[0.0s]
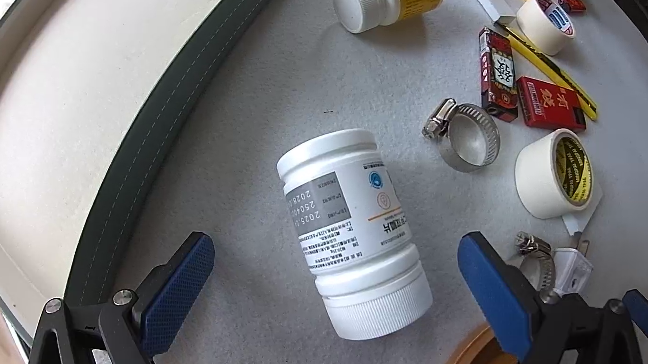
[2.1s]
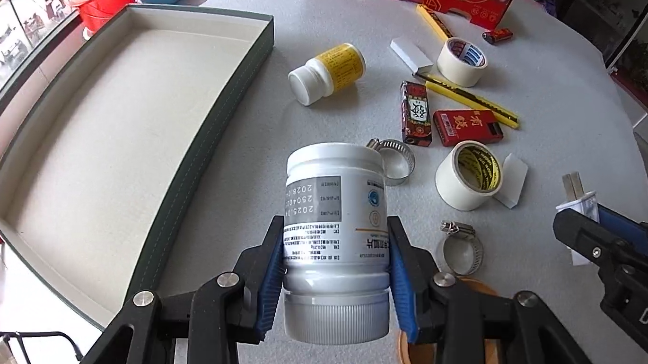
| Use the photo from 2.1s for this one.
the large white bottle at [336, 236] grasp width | 3.6 cm |
